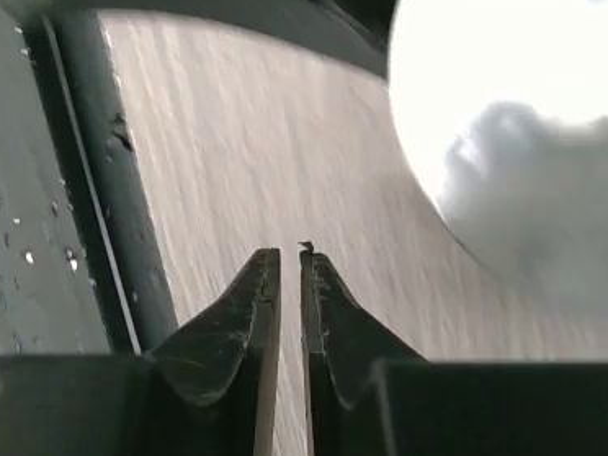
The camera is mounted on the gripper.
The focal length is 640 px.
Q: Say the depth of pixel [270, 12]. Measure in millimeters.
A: 119
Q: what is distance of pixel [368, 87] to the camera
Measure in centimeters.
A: 18.5
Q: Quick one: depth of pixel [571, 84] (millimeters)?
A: 97
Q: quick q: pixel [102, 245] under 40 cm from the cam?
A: Yes
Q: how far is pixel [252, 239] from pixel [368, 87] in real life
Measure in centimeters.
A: 7.0
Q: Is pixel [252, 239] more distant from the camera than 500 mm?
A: No
